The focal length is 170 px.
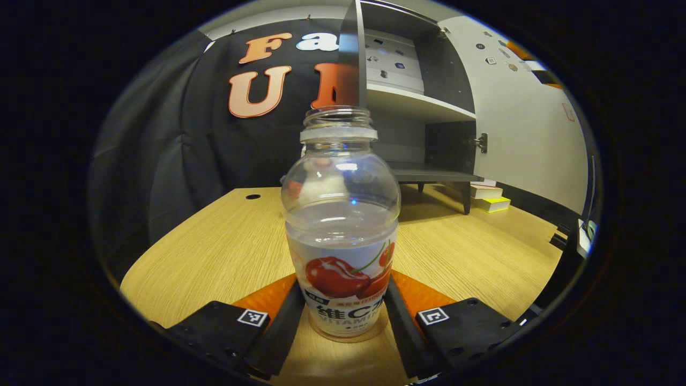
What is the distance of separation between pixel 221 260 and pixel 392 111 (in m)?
0.59

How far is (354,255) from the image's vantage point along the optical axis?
0.08 m

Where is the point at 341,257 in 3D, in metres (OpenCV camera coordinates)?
(0.000, 0.034, 0.077)

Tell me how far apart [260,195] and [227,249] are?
0.37 m

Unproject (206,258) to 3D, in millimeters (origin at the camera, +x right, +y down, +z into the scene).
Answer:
(-241, 127, 216)

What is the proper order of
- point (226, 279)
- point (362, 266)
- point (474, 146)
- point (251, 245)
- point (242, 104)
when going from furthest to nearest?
point (242, 104) → point (474, 146) → point (251, 245) → point (226, 279) → point (362, 266)

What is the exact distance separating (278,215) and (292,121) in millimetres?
478

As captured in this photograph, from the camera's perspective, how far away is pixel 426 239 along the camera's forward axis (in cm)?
31.9

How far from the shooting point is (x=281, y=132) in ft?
2.17

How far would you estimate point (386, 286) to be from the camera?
0.339ft

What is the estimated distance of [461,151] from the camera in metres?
0.41

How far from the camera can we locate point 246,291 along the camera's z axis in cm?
16.8

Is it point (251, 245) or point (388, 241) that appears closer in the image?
point (388, 241)

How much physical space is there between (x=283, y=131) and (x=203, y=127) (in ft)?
1.44

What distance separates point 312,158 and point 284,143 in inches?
26.66

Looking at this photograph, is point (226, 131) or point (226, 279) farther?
point (226, 131)

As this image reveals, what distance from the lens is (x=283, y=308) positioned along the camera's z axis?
0.08m

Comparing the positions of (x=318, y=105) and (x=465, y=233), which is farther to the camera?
(x=318, y=105)

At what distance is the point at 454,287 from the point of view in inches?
6.96

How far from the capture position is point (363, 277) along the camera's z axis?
0.08 metres

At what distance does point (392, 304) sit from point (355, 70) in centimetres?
43.2

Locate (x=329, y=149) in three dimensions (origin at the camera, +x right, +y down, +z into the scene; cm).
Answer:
(-0.6, -2.7, 8.7)

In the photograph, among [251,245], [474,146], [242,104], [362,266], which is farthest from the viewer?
[242,104]
